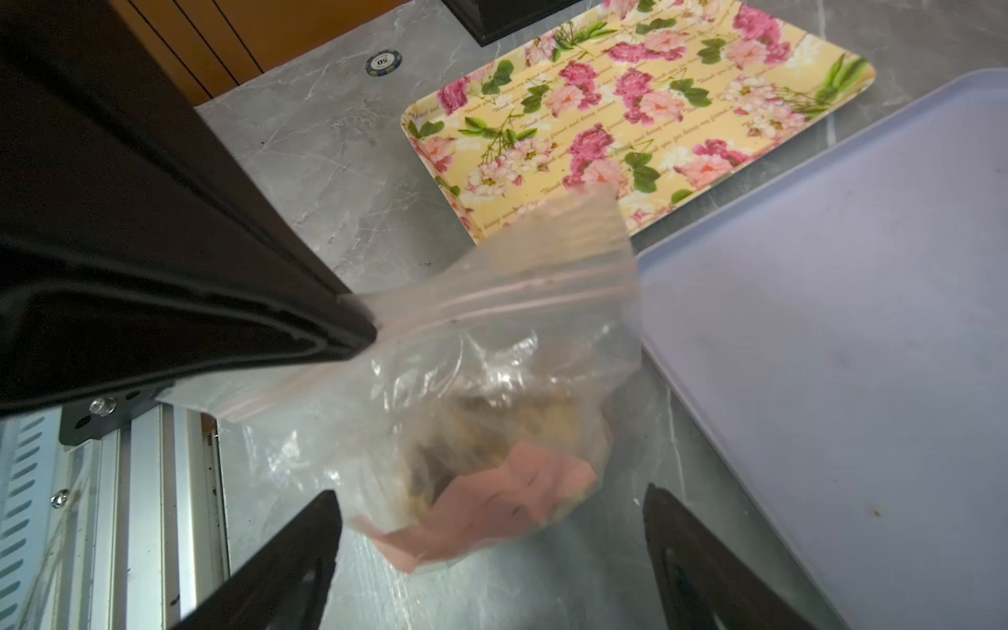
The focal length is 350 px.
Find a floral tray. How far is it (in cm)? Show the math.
Position in the image: (652, 95)
Edges: (452, 206), (791, 25)
Span in the image = √((791 − 452)² + (206 − 25)²) = 384 px
Actual span ≈ 29.3 cm
Distance from the camera = focal length × actual span / span in the image = 350 × 29.3 / 384 = 26.7 cm
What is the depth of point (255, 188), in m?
0.073
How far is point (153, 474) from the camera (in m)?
0.218
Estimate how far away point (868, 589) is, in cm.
14.0
